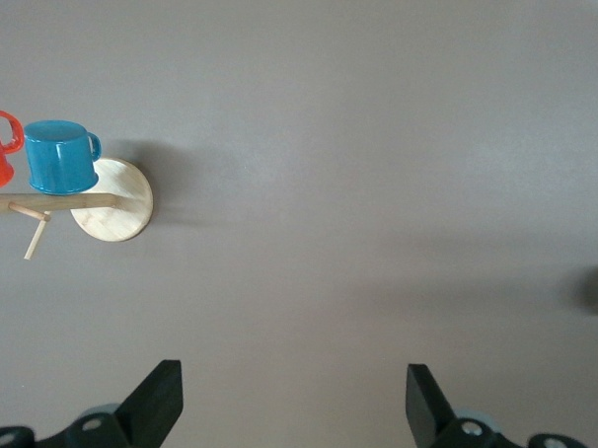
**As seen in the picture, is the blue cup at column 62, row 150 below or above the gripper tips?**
above

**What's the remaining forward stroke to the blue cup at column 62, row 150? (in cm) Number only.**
28.9

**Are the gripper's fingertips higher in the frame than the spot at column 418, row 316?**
no

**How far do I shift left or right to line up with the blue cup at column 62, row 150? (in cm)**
28.8 to the left

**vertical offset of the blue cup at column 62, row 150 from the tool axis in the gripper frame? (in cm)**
14.3 up

